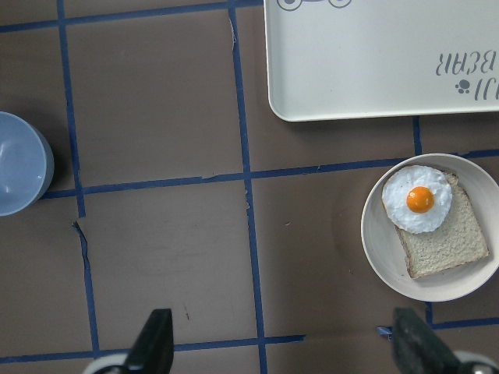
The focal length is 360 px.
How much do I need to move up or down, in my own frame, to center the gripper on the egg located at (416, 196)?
About 12 millimetres up.
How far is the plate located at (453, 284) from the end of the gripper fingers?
430 millimetres.
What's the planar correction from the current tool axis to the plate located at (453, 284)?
Go 260 millimetres to the right and 110 millimetres down.
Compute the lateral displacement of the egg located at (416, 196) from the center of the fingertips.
Should be 199 millimetres to the right.
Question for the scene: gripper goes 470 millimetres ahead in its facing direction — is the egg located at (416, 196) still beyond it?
No
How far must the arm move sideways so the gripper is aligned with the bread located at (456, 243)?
Roughly 260 millimetres to the right.
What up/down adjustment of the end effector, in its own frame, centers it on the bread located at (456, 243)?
Move the gripper 53 millimetres down.
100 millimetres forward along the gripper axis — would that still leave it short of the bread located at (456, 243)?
Yes
